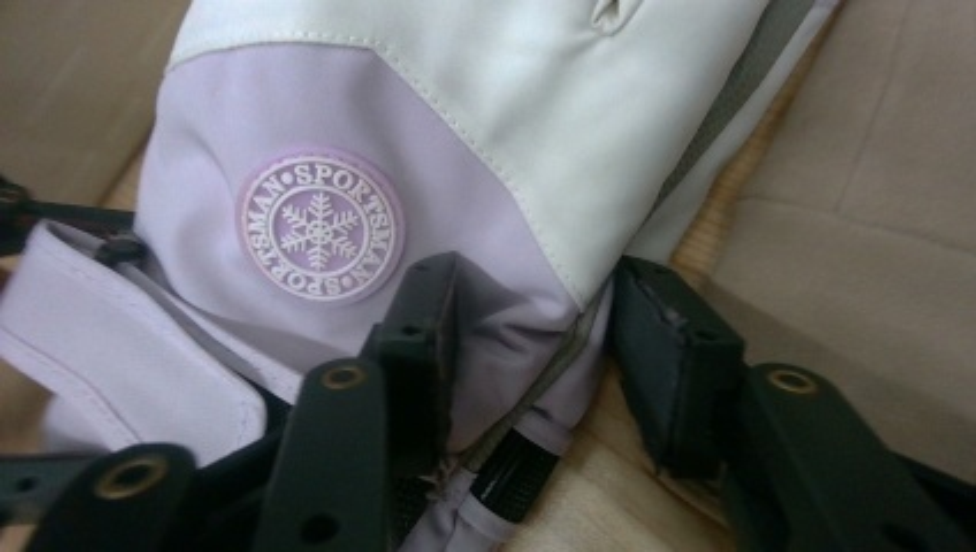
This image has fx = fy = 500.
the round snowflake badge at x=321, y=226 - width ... 1.2 in
